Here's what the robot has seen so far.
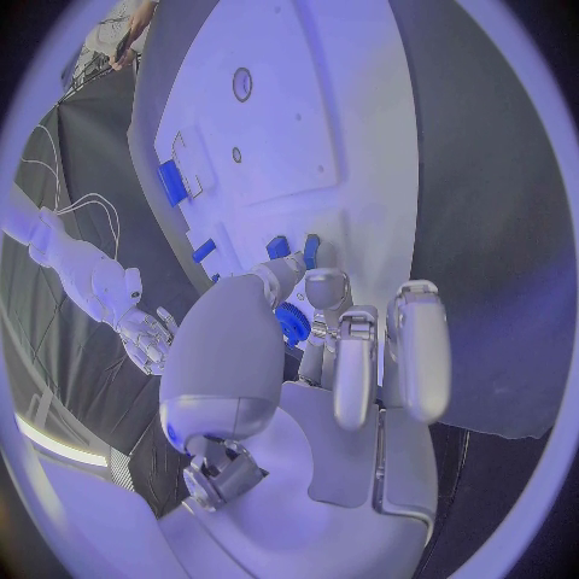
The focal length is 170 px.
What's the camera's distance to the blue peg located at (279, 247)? 14.9 cm
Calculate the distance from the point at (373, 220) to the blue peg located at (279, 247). 8.3 cm
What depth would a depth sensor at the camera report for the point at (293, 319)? 22.1 cm
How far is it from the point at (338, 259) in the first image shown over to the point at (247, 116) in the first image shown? 12.4 cm
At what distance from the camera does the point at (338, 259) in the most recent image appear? 13.6 cm
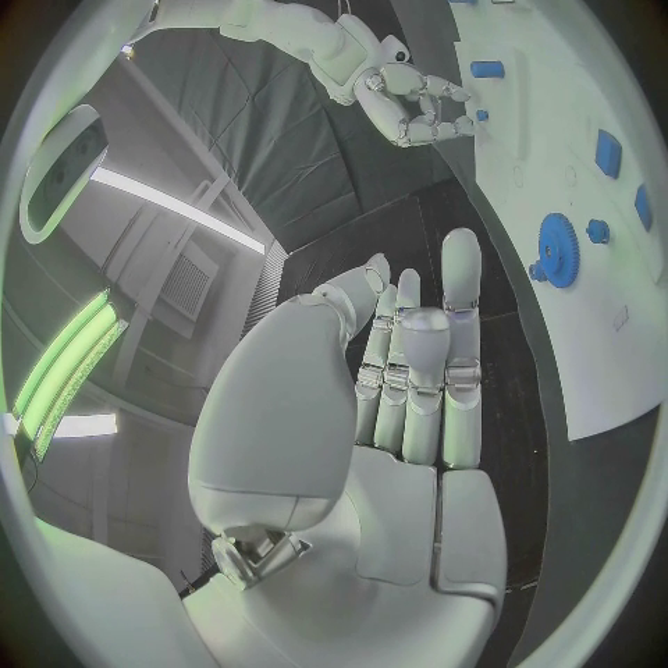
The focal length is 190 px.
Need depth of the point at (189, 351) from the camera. 134.4 cm
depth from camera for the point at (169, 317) 123.9 cm
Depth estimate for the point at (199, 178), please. 157.2 cm
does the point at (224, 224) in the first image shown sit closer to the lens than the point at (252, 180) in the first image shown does no
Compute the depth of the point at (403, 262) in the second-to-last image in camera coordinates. 10.5 cm
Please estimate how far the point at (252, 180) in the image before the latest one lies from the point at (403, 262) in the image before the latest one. 14.0 cm
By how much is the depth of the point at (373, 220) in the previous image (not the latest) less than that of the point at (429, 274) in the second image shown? 65.0 cm
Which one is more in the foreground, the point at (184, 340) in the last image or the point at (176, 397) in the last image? the point at (176, 397) in the last image
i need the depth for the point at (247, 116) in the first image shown 10.3 cm
